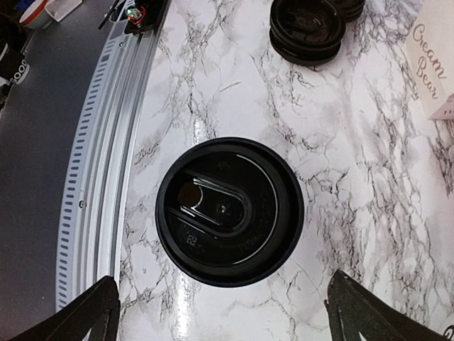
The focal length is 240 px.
**Question:** How far forward is the black lid seen at (229, 211), measured from the fingertips along where the gripper points?
(A) 4.0 cm
(B) 30.8 cm
(C) 15.7 cm
(D) 8.0 cm
**Answer:** (A)

**Question:** How far is the black lid seen at (229, 211) laterally from where the fingertips are?
**Answer:** right 0.3 cm

**Question:** Which vertical adjustment, up or down in the camera picture, aims the jaws straight at the black lid seen at (229, 211)?
(A) down
(B) up
**Answer:** (B)

